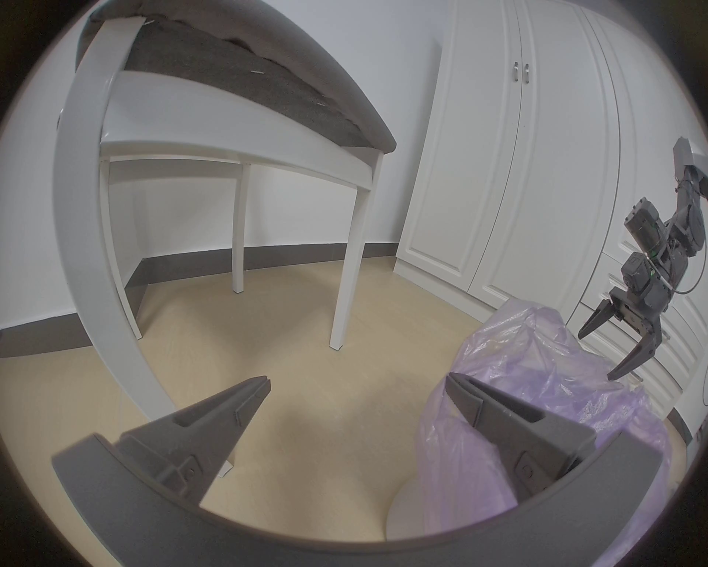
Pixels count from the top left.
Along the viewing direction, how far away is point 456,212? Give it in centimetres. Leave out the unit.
69.7
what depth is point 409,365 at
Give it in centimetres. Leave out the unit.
43.4
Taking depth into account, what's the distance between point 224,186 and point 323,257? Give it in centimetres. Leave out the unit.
53.1
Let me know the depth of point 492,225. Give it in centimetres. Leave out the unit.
60.0
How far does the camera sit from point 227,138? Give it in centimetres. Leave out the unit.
7.9
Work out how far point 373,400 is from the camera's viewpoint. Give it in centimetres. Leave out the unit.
33.3
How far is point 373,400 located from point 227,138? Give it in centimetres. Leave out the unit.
41.1
